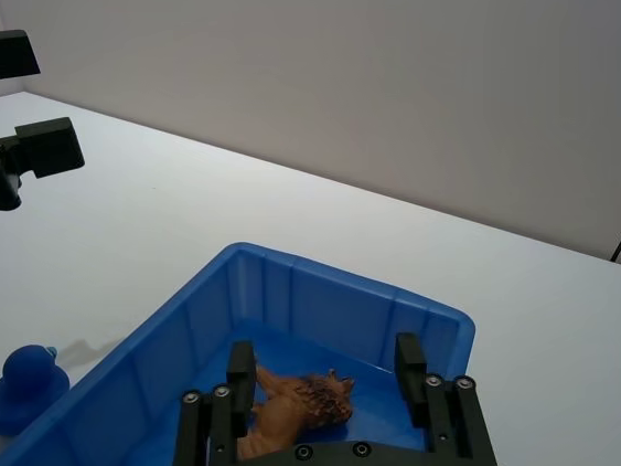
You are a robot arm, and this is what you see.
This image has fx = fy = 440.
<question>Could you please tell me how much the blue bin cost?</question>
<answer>I'm afraid I can't tell the bin's price from a photo.</answer>
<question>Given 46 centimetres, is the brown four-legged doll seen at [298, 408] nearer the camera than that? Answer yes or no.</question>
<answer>Yes</answer>
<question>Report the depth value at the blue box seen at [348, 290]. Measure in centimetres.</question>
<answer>Approx. 29.4 centimetres</answer>
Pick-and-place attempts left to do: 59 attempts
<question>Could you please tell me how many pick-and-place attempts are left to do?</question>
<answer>59 attempts</answer>
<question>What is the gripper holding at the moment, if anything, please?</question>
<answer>Nothing; its fingers are open</answer>
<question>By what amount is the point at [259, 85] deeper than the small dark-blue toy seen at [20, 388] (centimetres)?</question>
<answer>Approx. 30.5 centimetres</answer>
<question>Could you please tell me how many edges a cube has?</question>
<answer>Twelve edges</answer>
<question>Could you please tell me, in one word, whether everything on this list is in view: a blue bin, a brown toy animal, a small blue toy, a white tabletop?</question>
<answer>Yes</answer>
